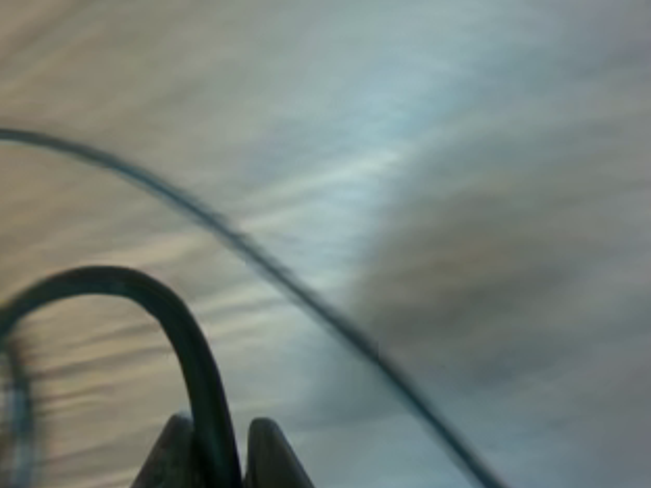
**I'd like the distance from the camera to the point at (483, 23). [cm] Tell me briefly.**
The depth at the point at (483, 23) is 23.0 cm.

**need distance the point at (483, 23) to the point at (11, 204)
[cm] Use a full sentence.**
The distance separating the point at (483, 23) and the point at (11, 204) is roughly 19.3 cm.

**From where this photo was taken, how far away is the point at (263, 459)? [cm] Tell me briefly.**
The point at (263, 459) sits 8.0 cm from the camera.

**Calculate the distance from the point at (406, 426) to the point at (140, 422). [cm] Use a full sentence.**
The direct distance between the point at (406, 426) and the point at (140, 422) works out to 10.2 cm.

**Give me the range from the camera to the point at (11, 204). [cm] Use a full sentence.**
The point at (11, 204) lies at roughly 26.2 cm from the camera.

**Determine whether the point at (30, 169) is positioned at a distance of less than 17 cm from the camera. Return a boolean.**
false

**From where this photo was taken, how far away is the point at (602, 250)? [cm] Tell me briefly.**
The point at (602, 250) sits 23.2 cm from the camera.

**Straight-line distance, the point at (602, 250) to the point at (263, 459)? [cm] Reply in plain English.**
Straight-line distance, the point at (602, 250) to the point at (263, 459): 18.1 cm.

